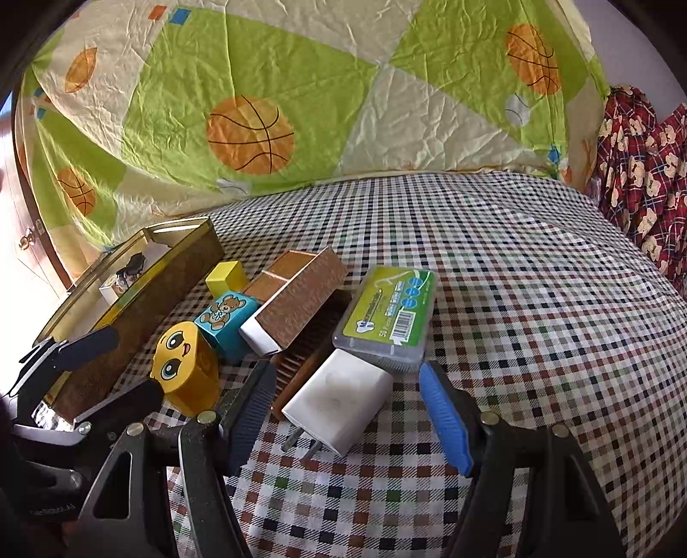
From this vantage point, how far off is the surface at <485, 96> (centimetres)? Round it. I'd estimate 31 centimetres.
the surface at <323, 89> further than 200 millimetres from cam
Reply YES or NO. YES.
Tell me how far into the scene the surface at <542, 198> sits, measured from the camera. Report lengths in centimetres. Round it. Depth: 31 centimetres.
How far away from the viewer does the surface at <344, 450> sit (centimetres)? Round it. 11 centimetres from the camera.
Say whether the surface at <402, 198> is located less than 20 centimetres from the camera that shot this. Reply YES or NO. NO.
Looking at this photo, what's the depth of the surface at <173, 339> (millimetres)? 154 millimetres.
